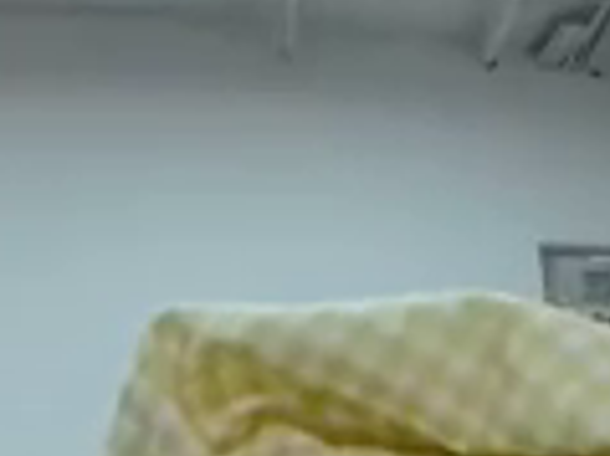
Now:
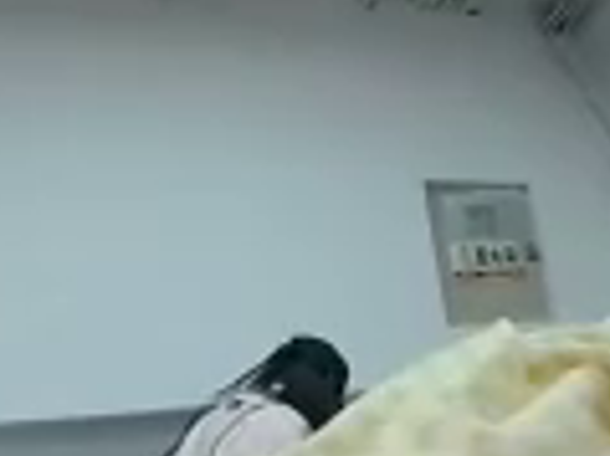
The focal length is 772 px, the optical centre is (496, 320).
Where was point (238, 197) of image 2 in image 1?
[346, 257]
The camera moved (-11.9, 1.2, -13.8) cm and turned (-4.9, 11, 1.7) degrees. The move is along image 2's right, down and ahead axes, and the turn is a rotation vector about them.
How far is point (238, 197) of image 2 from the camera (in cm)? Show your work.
Match in image 1: (346, 257)
Lens distortion: too large to triangulate
Depth by eye ≈ 252.0 cm
